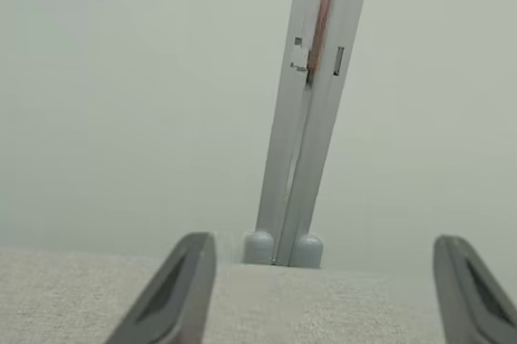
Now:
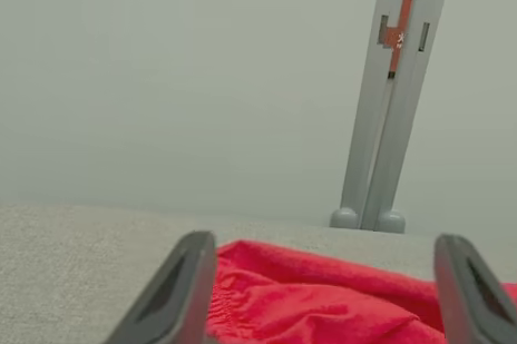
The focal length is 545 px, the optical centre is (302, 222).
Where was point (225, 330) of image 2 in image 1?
out of view
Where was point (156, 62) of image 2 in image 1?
[54, 74]
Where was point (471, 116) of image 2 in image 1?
[387, 137]
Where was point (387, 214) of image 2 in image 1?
[304, 237]
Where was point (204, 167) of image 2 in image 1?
[109, 185]
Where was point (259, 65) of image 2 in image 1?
[167, 80]
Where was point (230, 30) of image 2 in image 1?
[135, 43]
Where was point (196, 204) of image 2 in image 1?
[102, 223]
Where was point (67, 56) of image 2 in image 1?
out of view
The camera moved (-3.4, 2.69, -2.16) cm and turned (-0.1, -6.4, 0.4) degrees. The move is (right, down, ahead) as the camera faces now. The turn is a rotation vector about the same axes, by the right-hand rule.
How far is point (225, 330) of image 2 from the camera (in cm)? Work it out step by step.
In image 1: out of view, so can't triangulate
Depth ~ 25.1 cm
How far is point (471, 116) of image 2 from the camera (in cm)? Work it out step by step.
In image 1: (387, 137)
Lens distortion: small
With the camera's turn undone = (387, 137) rotated by (0.1, 6.4, -0.4) degrees = (450, 133)
Disparity in x = 450 - 471 = -21 px
Pixels from centre = 450 - 302 = 148 px
Depth = (focal length * move right - pixels from centre * move ahead) / disparity = (545 * (-3.4) - 148 * (-2.16)) / (-21) = (-1853 - (-319.68)) / (-21) = -1533.32 / (-21) = 73.0 cm
